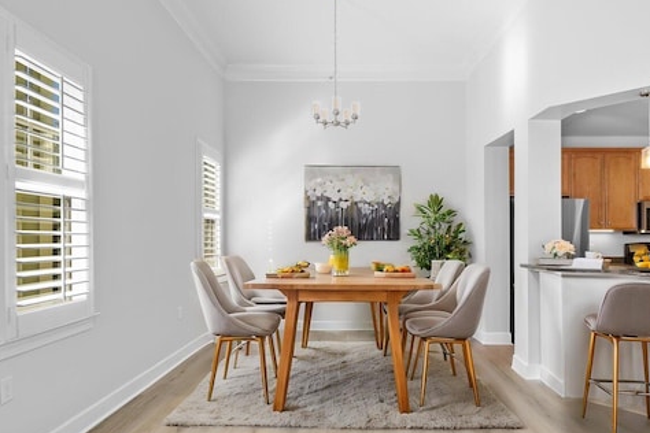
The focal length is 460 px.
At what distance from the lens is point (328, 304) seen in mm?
5647

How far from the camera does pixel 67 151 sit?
2620mm

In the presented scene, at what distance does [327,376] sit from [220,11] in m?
3.41

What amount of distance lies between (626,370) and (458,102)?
3689 millimetres

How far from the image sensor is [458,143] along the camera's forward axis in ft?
18.8

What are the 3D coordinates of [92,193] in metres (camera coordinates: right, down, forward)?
(-1.39, -0.13, 2.83)

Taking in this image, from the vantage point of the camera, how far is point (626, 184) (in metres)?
5.90

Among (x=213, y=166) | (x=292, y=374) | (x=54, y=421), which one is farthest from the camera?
(x=213, y=166)

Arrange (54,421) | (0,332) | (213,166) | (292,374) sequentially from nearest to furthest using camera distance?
1. (0,332)
2. (54,421)
3. (292,374)
4. (213,166)

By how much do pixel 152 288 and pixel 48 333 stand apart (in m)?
1.31

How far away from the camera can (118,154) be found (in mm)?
3191

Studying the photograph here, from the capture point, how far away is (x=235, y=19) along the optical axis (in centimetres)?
457

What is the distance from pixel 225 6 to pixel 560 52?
113 inches

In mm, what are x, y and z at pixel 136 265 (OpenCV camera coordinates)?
(-1365, 356, 3399)

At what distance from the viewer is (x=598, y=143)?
6196 mm

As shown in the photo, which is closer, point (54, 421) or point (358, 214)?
point (54, 421)

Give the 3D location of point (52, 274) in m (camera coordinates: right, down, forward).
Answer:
(-1.41, 0.30, 2.44)

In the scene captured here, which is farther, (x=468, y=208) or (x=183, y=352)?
(x=468, y=208)

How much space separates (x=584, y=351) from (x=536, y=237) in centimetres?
97

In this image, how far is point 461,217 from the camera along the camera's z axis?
5.65 m

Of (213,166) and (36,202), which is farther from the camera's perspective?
(213,166)

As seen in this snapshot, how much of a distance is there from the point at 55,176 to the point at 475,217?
14.0 feet

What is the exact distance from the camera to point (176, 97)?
4.26 m
